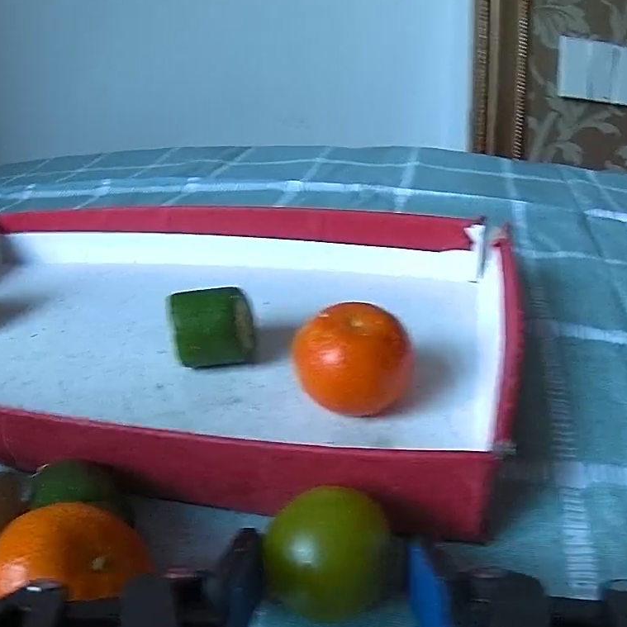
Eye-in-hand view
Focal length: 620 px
If a fog effect that thickens with distance were added to this image, which of the green round fruit located at (324,548) or the orange located at (351,355) would look more washed out?
the orange
If the camera were focused on the orange located at (351,355), would switching to the green round fruit located at (324,548) mean focusing farther away?
no
